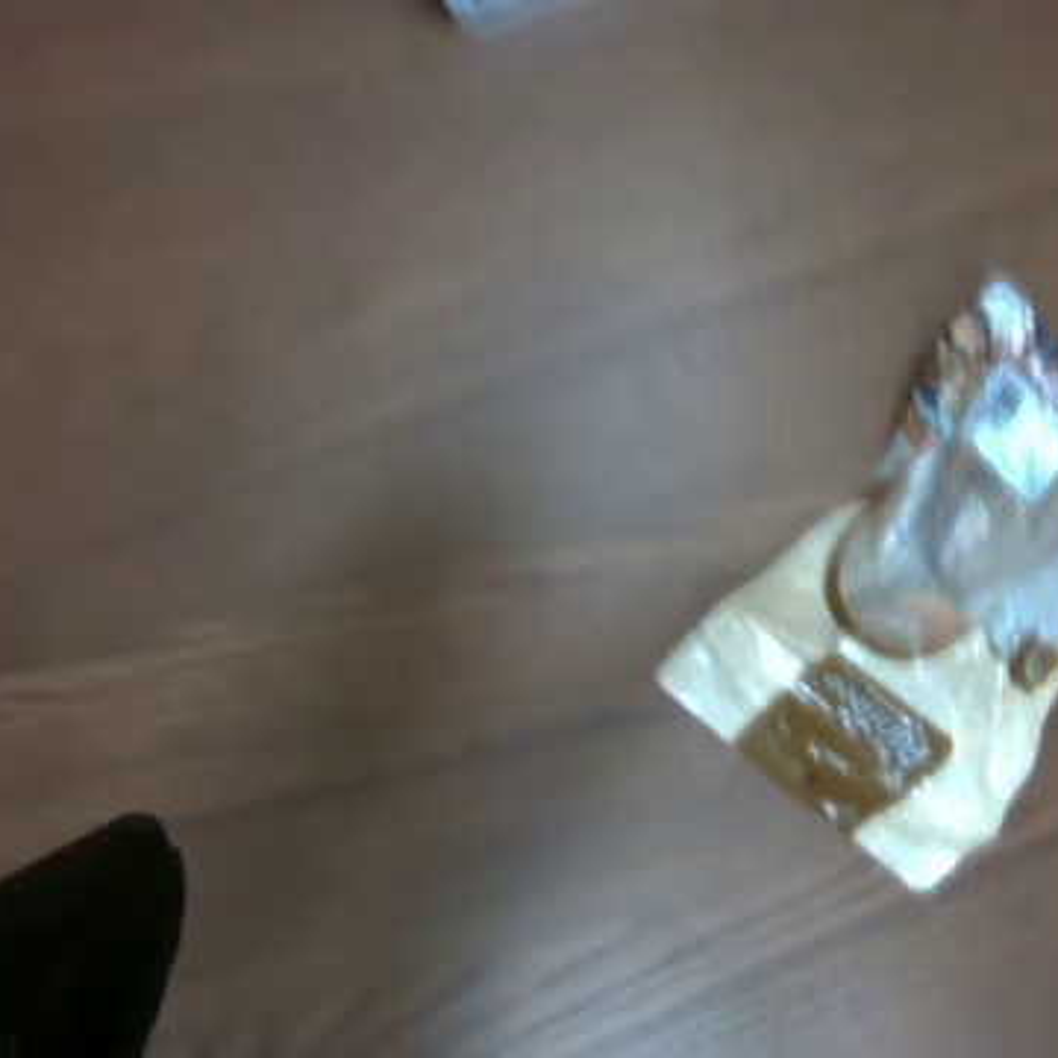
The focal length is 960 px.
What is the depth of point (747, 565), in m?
0.42
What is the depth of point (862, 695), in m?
0.39
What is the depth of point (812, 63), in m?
0.42
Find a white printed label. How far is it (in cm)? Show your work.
Location: (1021, 439)
Endpoints: (981, 397), (1056, 471)
Apparent size = sqrt((1056 - 981)^2 + (471 - 397)^2) = 105 px
Actual size ≈ 4.6 cm
Depth = focal length * actual size / apparent size = 960 * 4.6 / 105 = 42.1 cm
